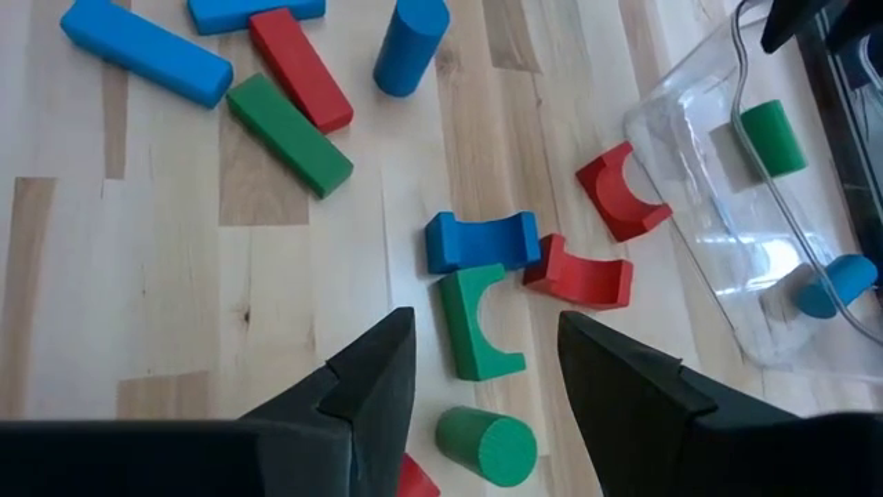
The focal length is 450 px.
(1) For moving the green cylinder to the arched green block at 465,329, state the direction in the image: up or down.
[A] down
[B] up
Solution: [B] up
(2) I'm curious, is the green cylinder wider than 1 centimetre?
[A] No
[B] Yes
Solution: [B] Yes
